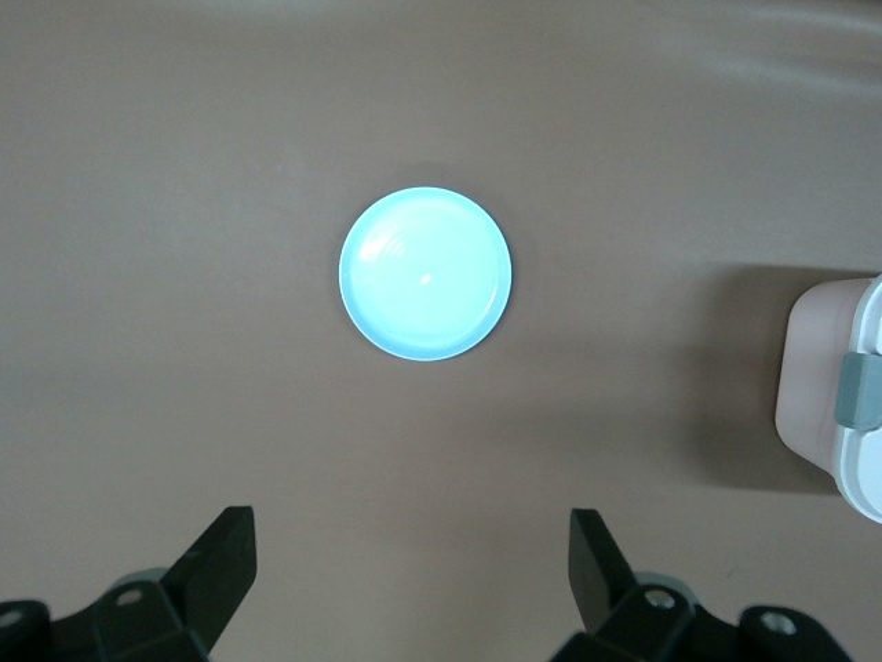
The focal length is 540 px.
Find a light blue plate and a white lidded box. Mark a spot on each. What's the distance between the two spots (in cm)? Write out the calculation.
Light blue plate: at (426, 273), depth ≈ 58.6 cm
White lidded box: at (841, 399), depth ≈ 46.1 cm
Difference in the image plane ≈ 38.6 cm
Depth difference = 58.6 - 46.1 = 12.5 cm
Total distance = sqrt(difference in the image plane^2 + depth difference^2) = sqrt(38.6^2 + 12.5^2) = 40.6 cm
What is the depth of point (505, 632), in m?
0.638
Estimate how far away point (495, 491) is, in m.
0.619
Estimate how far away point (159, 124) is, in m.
0.576
